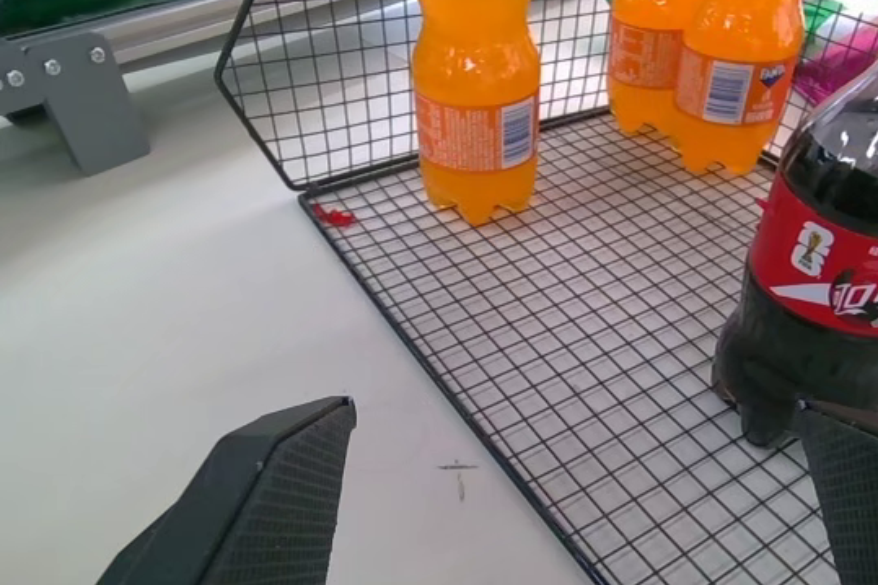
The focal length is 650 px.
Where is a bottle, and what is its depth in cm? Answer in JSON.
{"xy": [476, 70], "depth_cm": 28.6}
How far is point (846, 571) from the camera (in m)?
0.088
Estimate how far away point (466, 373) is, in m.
0.267
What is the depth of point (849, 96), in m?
0.173
